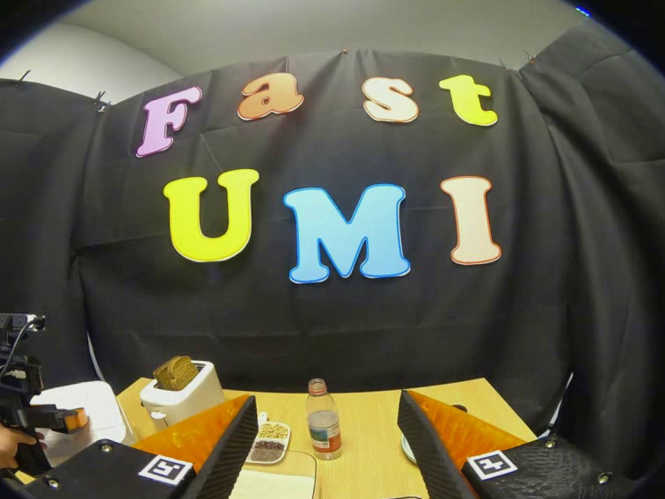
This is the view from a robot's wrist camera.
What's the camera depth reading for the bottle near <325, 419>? 16.6 in
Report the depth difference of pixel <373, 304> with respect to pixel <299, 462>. 15.7 in
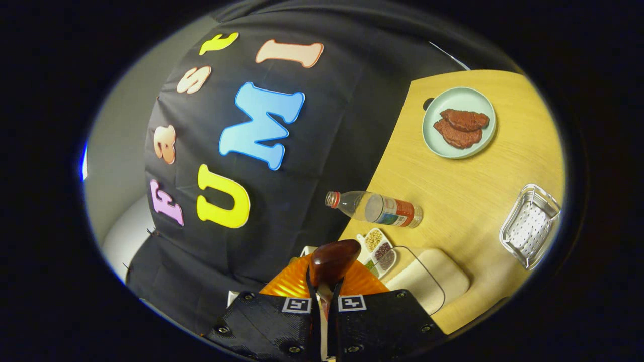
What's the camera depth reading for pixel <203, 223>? 26.9 in
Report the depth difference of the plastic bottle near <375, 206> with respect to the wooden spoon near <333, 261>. 8.1 in
